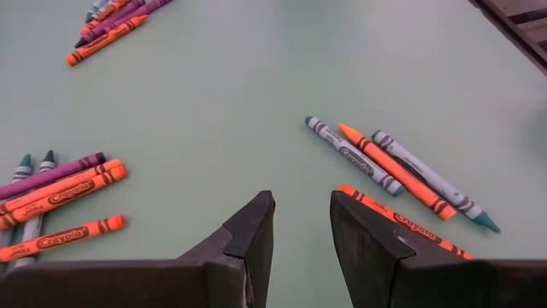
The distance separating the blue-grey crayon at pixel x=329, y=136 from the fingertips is 10.2 cm.
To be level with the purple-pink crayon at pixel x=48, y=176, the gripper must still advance 8.0 cm.
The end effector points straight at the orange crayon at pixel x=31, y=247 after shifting 16.2 cm to the left and 5.6 cm down.
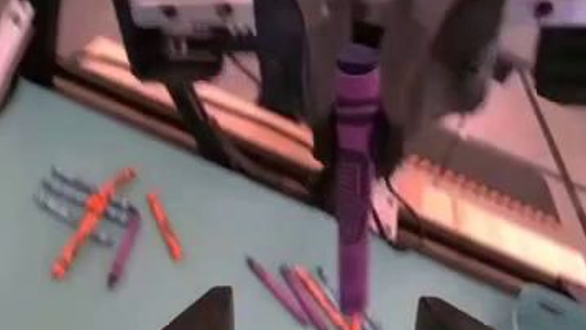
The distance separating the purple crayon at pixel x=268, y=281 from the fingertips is 40.8 cm.
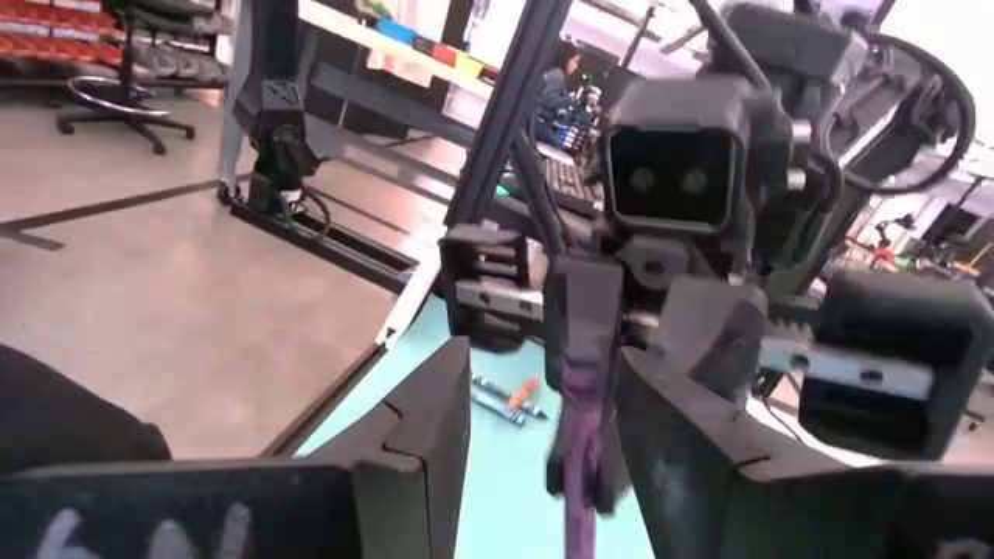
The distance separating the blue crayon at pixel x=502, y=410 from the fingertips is 39.3 cm.
